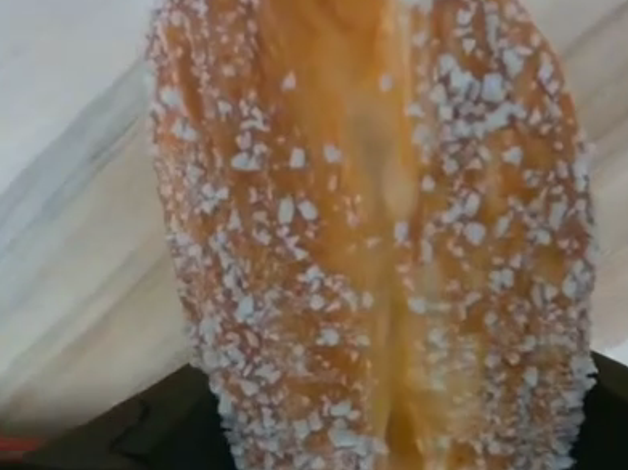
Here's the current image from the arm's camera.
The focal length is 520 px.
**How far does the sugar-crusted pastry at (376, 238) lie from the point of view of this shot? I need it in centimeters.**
I'd say 6.8 centimeters.

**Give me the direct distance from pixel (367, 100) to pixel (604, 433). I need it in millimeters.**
Roughly 58 millimeters in a straight line.

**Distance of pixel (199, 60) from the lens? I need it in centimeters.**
That's 6.9 centimeters.

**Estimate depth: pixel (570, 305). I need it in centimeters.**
6.8 centimeters from the camera.

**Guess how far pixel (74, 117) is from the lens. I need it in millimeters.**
114 millimeters.

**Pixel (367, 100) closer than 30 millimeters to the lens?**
no

